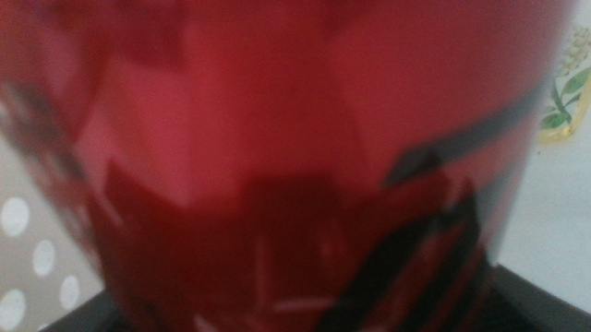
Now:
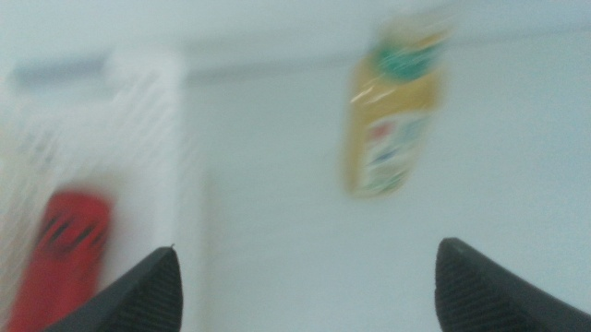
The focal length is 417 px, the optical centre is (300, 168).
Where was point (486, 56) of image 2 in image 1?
out of view
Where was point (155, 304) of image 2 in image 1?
on the gripper
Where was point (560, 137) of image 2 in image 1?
out of view
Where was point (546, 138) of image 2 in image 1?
out of view
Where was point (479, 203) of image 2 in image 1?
out of view
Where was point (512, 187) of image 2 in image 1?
out of view
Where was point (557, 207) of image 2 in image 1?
out of view
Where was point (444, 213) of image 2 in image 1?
out of view
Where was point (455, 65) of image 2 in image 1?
out of view
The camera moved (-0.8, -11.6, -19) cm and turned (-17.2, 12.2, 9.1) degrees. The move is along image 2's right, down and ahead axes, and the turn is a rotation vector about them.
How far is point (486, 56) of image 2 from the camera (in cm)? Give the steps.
In image 1: out of view, so can't triangulate
Depth ≈ 49.4 cm
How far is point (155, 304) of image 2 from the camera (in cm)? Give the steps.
In image 1: it moves with the camera, so can't triangulate
Depth ≈ 9.8 cm
